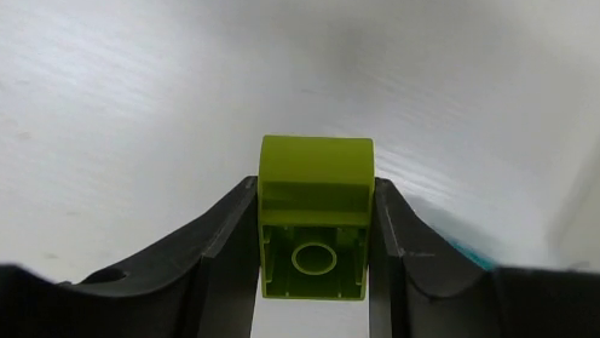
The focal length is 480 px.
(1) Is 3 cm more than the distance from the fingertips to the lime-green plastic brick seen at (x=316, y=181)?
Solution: yes
